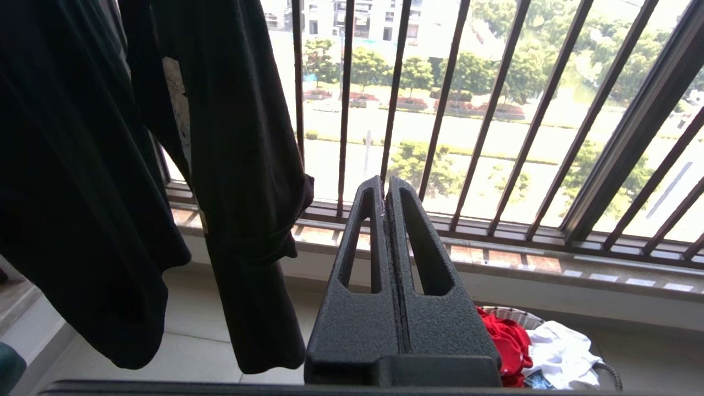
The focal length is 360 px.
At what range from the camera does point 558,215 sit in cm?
121.1

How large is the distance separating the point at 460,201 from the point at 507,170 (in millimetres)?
166

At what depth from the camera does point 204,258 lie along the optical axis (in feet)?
4.413

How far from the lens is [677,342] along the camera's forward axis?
1267 mm

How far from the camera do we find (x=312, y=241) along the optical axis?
3.951ft

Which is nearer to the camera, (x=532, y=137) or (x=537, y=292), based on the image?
(x=532, y=137)

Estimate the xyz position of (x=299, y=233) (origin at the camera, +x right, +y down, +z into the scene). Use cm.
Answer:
(-17.9, 11.2, 122.5)

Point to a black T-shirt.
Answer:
(237, 165)

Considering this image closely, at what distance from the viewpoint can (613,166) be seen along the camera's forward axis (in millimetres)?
1013

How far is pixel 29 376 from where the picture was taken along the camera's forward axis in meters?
1.081

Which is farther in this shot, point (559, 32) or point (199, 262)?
point (199, 262)

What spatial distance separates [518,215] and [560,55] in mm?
535

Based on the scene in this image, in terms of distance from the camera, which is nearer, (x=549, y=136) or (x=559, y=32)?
(x=559, y=32)

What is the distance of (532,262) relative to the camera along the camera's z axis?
117.5 centimetres

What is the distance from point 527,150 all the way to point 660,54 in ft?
1.152

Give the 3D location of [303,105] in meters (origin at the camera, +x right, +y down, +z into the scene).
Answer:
(-0.136, -0.267, 1.004)

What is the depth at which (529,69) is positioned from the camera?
2.876 feet

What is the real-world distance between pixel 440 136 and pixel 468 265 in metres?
0.442
